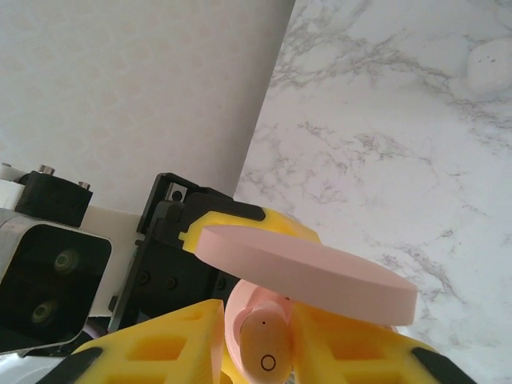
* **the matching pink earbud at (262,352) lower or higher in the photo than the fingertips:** lower
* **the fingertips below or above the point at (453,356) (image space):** above
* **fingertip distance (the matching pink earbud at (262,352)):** 13mm
